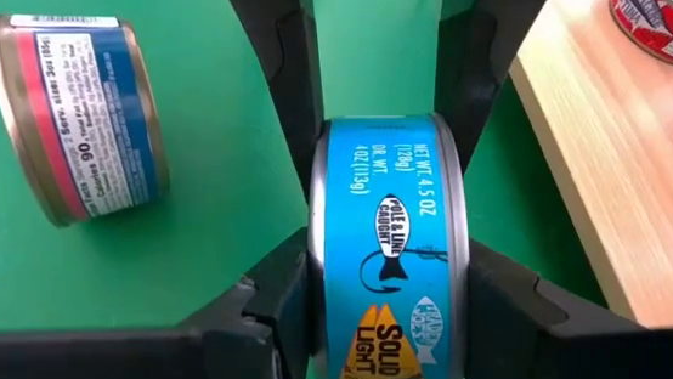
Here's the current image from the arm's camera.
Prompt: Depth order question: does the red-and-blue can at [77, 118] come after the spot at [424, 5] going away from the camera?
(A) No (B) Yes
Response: (A) No

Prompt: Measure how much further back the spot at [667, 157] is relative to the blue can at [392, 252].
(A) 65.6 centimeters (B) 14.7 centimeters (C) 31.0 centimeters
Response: (B) 14.7 centimeters

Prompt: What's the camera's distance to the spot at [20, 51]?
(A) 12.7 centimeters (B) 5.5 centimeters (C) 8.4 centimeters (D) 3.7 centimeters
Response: (A) 12.7 centimeters

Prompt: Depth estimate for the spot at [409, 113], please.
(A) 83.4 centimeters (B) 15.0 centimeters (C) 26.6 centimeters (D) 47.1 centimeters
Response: (C) 26.6 centimeters

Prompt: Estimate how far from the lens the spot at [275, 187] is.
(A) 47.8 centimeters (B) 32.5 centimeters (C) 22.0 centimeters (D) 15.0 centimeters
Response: (C) 22.0 centimeters

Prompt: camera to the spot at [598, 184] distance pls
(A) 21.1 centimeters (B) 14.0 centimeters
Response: (A) 21.1 centimeters

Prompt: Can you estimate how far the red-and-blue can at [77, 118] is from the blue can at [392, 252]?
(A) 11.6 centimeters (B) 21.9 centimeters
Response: (A) 11.6 centimeters

